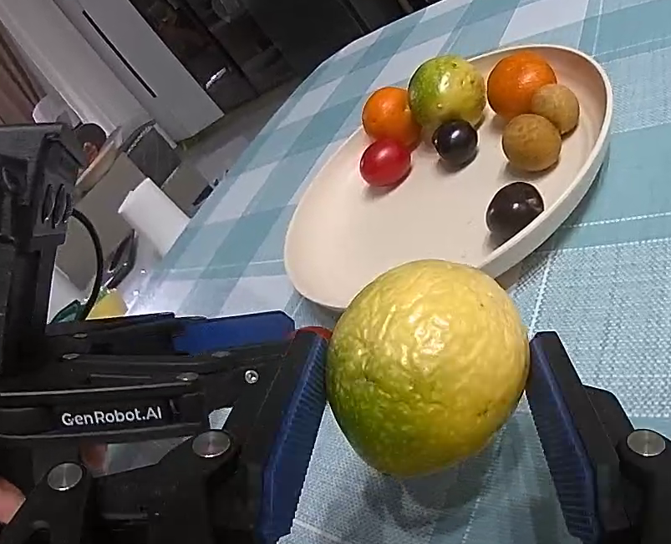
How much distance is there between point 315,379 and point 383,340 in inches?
0.70

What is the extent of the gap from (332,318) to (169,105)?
3647 millimetres

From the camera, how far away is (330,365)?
120mm

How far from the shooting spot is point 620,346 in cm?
15.9

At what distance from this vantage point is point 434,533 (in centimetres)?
16.1

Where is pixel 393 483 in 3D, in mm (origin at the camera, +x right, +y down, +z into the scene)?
(20, 82, 187)

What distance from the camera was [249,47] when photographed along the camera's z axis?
8.954ft

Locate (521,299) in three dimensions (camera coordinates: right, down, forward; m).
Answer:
(0.077, 0.013, 0.204)

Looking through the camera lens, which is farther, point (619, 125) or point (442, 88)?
point (442, 88)

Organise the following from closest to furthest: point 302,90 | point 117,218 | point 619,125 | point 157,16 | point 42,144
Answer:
1. point 42,144
2. point 619,125
3. point 302,90
4. point 117,218
5. point 157,16

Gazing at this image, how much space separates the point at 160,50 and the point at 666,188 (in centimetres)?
346.1

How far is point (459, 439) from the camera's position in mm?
105

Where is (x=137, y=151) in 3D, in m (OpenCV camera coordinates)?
(-0.750, -0.425, 1.777)

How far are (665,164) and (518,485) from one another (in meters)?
0.15

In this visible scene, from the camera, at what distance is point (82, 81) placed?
3.29 meters

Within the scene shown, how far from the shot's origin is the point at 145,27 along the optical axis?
2.91 metres

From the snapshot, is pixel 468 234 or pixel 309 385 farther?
pixel 468 234

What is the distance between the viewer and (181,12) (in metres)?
2.69

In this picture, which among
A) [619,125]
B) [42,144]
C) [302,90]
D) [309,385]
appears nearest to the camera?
[309,385]

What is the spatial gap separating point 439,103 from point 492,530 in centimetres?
22.9

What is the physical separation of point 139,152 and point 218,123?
5.827ft

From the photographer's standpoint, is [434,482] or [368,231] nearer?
[434,482]

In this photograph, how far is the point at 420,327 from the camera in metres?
0.11
